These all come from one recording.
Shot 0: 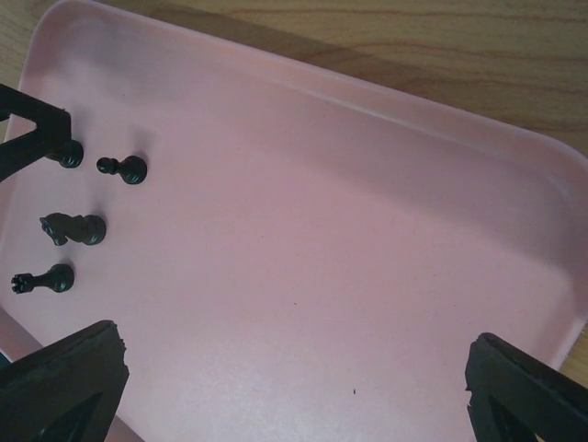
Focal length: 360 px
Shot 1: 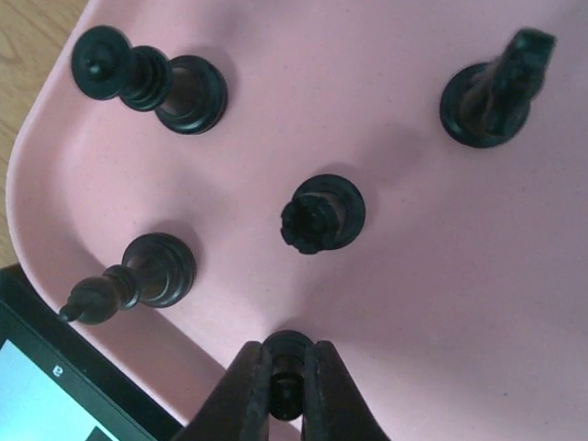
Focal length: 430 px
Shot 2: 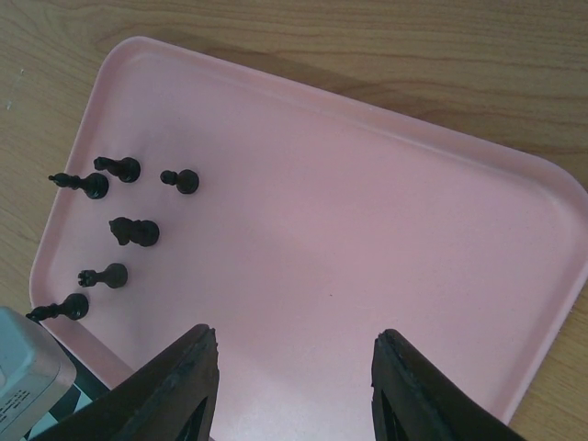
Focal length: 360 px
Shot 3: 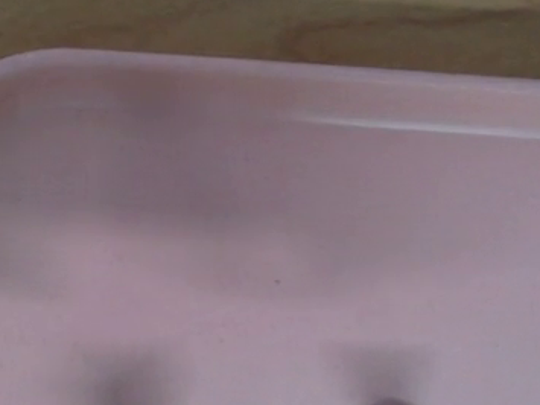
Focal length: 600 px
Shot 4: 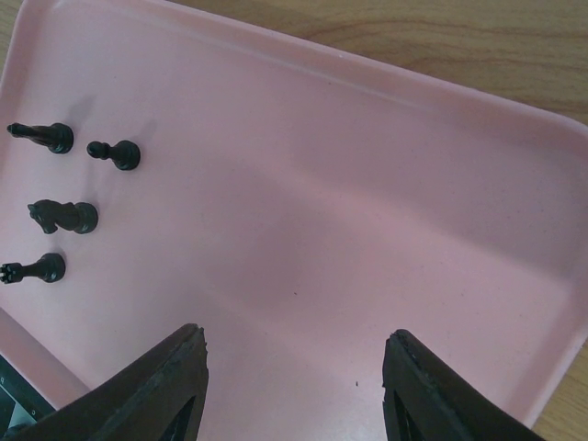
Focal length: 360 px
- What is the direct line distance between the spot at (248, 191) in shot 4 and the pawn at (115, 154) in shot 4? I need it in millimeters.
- 73mm
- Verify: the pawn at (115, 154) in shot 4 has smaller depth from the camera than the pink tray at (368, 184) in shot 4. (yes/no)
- No
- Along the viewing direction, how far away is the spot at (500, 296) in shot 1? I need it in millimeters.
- 97mm
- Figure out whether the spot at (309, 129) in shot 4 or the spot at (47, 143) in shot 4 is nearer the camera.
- The spot at (309, 129) in shot 4
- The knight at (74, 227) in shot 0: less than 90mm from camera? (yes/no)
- No
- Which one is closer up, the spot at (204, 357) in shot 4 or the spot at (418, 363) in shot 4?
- The spot at (418, 363) in shot 4
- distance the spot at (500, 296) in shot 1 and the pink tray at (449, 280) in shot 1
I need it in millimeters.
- 12mm
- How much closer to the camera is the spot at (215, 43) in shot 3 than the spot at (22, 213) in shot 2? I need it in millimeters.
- 186mm
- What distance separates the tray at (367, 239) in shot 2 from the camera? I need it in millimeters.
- 183mm
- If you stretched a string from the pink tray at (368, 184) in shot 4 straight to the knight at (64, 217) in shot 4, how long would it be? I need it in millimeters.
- 155mm
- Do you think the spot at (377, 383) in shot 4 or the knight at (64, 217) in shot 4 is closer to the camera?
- The spot at (377, 383) in shot 4
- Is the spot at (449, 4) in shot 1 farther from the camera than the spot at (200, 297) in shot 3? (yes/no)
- No
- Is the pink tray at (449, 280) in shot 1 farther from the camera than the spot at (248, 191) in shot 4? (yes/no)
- No
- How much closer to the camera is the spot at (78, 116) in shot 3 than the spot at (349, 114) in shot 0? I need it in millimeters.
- 36mm
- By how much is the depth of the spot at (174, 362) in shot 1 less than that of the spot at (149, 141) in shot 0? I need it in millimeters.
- 84mm
